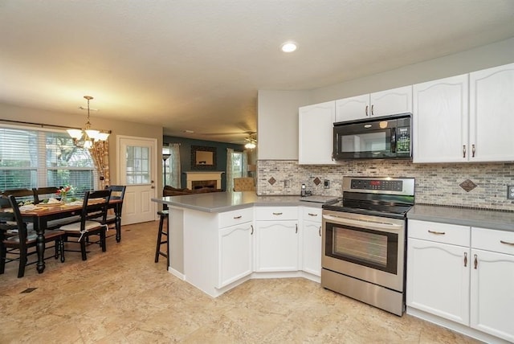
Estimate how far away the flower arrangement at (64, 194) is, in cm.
356.2
